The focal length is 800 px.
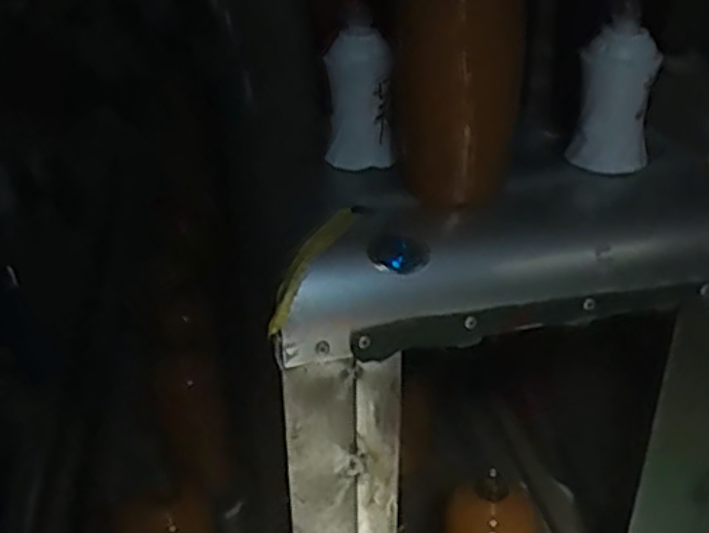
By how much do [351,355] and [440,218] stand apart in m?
0.125

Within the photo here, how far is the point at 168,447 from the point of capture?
3.243 feet

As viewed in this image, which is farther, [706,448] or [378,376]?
[706,448]

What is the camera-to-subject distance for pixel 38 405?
1149 mm

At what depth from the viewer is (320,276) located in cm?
52.3

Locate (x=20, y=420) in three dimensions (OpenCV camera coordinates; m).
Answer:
(-0.485, 0.224, 1.145)

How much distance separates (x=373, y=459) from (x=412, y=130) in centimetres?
24.4

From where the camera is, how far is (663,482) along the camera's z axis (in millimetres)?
685

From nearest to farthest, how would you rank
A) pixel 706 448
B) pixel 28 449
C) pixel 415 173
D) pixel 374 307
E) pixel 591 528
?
pixel 374 307 < pixel 415 173 < pixel 706 448 < pixel 591 528 < pixel 28 449

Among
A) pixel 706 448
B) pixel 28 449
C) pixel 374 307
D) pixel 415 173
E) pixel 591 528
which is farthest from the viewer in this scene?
pixel 28 449

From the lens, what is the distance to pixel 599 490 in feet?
3.108

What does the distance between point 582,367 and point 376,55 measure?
0.491 meters

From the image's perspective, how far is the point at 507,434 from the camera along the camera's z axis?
93.9 cm

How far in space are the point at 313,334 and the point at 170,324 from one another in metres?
0.490

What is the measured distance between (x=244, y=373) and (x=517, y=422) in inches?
13.24

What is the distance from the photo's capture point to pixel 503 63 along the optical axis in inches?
21.34

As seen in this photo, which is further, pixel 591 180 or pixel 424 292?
pixel 591 180

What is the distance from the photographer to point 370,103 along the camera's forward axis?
23.68 inches

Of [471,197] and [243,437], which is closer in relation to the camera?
[471,197]

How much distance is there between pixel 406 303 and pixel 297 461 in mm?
145

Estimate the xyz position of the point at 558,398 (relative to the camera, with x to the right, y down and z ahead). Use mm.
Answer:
(234, 151, 926)

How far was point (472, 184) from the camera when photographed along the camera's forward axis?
574mm

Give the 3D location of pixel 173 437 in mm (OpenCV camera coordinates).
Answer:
(-225, 213, 990)
